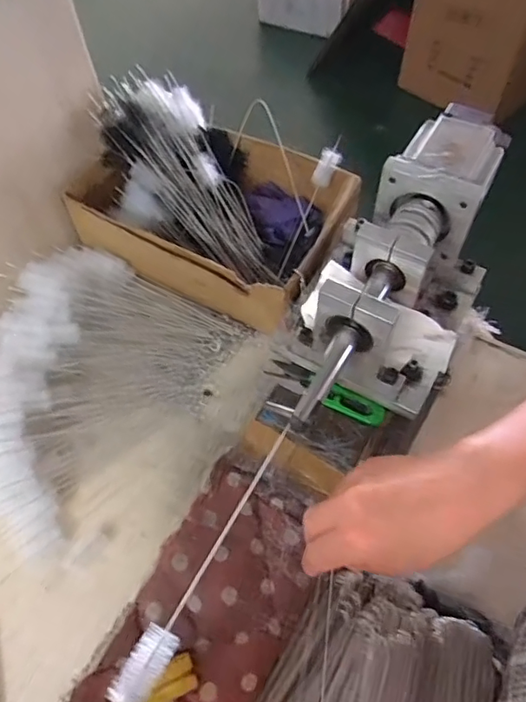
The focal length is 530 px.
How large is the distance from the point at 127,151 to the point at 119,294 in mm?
157

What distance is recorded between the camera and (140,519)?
0.485 meters

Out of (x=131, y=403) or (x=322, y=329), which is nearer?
(x=322, y=329)

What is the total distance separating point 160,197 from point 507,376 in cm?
42.1

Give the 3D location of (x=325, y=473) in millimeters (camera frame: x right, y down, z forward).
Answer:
(54, 105, 452)

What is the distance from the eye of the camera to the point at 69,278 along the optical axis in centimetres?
56.0

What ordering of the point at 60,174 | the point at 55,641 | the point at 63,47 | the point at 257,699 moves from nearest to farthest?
1. the point at 257,699
2. the point at 55,641
3. the point at 63,47
4. the point at 60,174

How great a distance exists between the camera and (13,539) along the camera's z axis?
1.493 ft

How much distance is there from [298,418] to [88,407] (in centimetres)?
23.8

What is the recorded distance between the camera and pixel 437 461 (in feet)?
1.095

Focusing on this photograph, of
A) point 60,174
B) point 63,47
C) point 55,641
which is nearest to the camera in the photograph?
point 55,641

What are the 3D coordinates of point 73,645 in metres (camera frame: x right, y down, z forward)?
(-0.155, 0.241, 0.434)

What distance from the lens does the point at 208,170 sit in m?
0.583

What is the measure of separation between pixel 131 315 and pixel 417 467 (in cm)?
35.3

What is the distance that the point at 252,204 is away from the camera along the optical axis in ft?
2.042

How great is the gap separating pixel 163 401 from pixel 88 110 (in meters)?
0.329

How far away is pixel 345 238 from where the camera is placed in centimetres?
55.3

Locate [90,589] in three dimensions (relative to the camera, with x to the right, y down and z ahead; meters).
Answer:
(-0.147, 0.203, 0.453)

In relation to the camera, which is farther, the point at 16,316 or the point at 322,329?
the point at 16,316

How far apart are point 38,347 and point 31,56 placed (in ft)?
0.902

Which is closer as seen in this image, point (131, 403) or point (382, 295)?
point (382, 295)

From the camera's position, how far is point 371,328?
394mm

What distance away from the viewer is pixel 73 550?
0.464m
